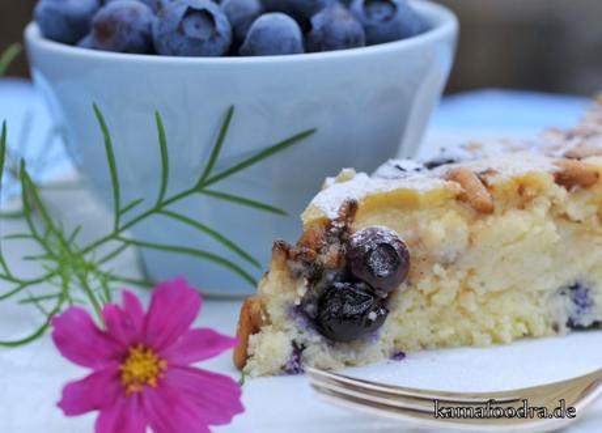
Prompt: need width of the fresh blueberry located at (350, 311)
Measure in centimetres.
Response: 1.2 centimeters

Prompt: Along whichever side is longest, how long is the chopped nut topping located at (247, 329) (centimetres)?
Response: 1.6 centimeters

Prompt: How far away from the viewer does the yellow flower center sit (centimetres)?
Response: 28.0 centimeters

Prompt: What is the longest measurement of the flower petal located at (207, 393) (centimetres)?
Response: 1.6 centimeters

